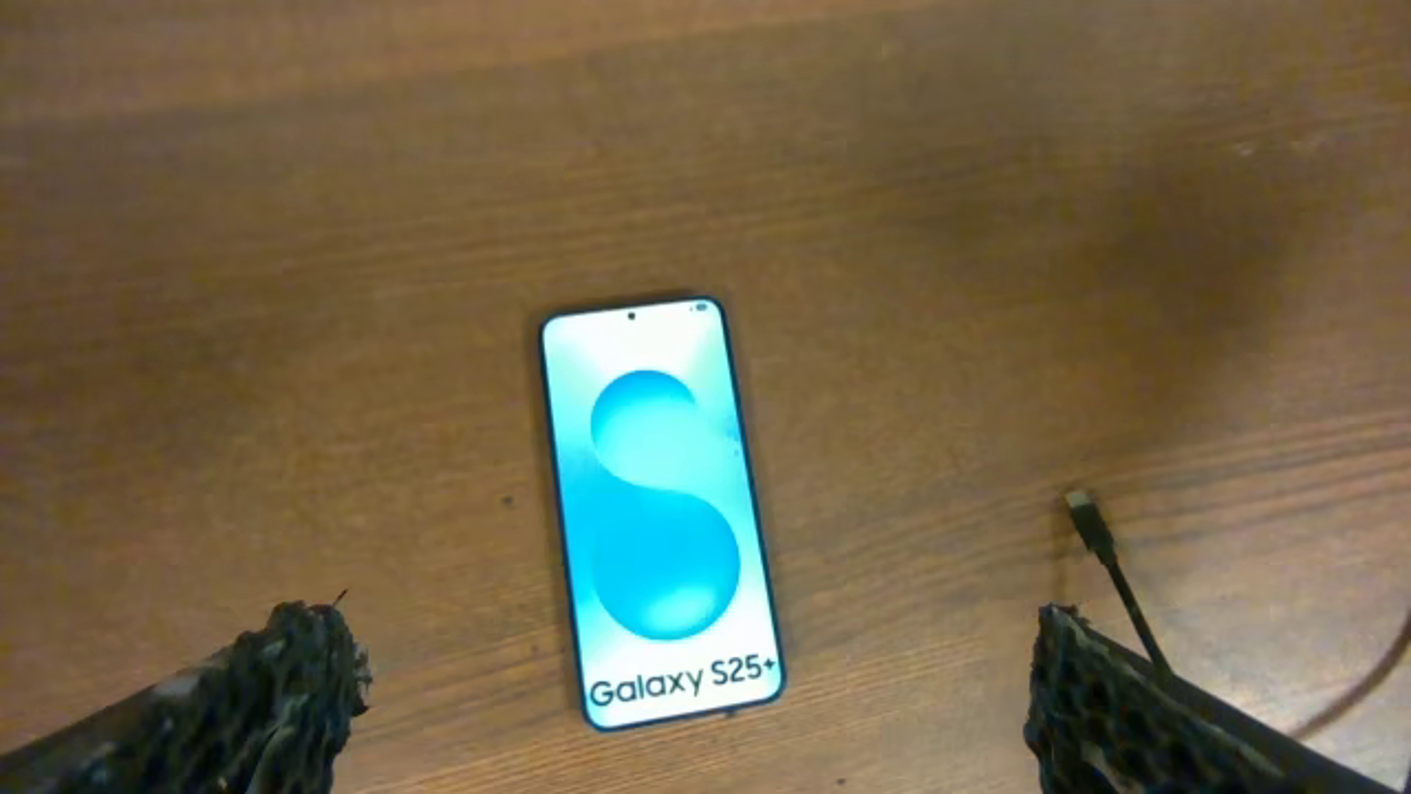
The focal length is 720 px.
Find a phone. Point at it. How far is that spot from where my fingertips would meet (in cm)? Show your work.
Where the fingertips would meet: pixel (699, 652), depth ≈ 9.5 cm
Phone: pixel (658, 510), depth ≈ 27.3 cm
Forward = object depth − fingertip depth = 27.3 − 9.5 = 17.8 cm
Right of the fingertips ≈ -1.7 cm
Down from the fingertips ≈ 0.9 cm
Total distance = √(forward² + right² + down²) = √(17.8² + (-1.7)² + 0.9²) = 17.9 cm
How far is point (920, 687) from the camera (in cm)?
27.7
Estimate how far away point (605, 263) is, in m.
0.302
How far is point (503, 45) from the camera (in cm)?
32.0
